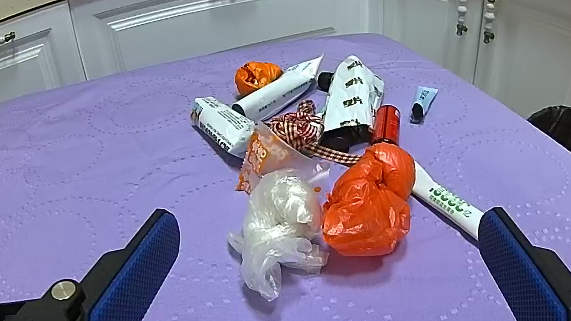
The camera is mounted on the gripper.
the depth move for the orange plastic bag seen at 366,213 to reach the small blue tube seen at 425,96, relative to the camera, is farther
the way the small blue tube seen at 425,96 has to move sideways to be horizontally centred in the shot: left.
Vertical direction in the photo, the orange plastic bag seen at 366,213 to the small blue tube seen at 425,96: up.
